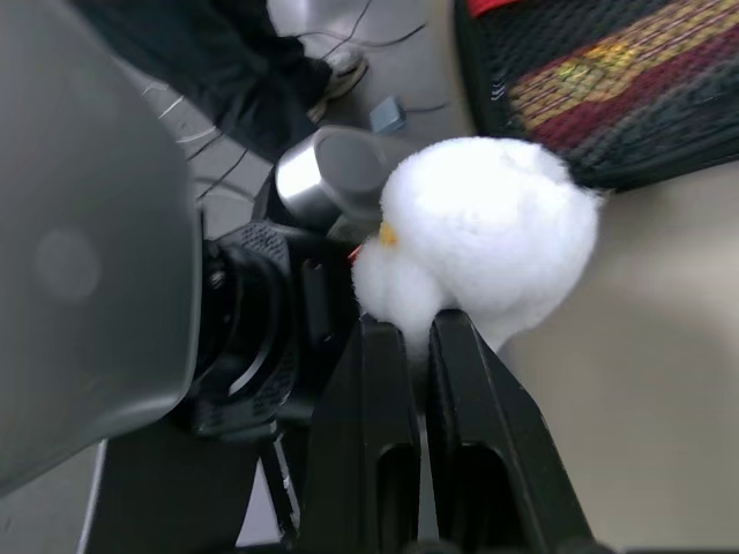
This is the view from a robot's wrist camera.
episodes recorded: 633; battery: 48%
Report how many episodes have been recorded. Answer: 633 episodes
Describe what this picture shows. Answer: A black gripper holds a fluffy white plush object above a pale surface, with a woven dark item, robot parts, and a person's leg and shoe on a cable-strewn floor nearby.
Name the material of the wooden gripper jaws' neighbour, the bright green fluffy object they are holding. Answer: It's white and plush, and the jaws are black, not wooden.
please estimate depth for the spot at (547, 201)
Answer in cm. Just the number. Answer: 7.9
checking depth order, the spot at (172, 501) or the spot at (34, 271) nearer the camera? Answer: spot at (34, 271)
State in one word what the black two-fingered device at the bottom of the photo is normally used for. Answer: Gripping
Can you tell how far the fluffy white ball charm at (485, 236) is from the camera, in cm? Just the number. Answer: 7.7
